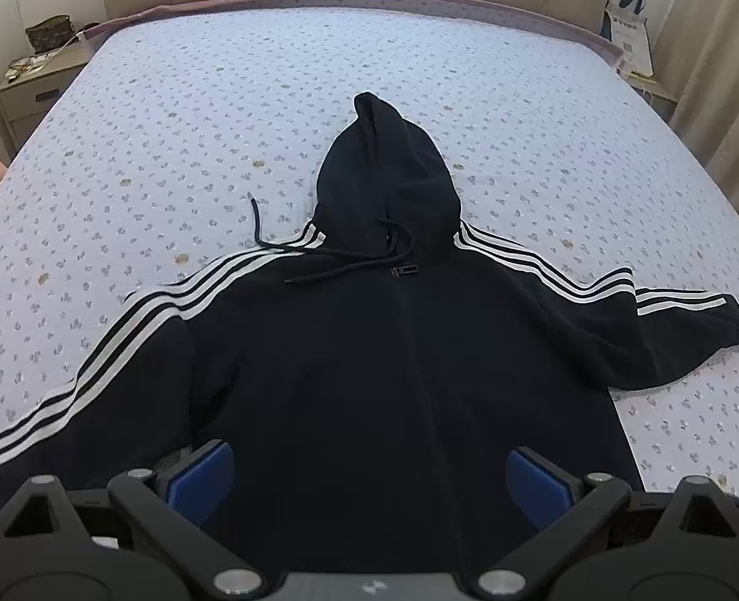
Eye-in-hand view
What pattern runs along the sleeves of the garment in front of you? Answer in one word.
Stripes
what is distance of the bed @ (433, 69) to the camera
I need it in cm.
91.7 cm
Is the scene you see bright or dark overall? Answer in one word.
Bright
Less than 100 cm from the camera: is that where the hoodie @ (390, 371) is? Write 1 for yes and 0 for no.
1
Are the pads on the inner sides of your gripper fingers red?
No, the pads on your gripper fingers are blue.
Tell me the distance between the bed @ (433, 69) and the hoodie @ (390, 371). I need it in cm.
74.3 cm
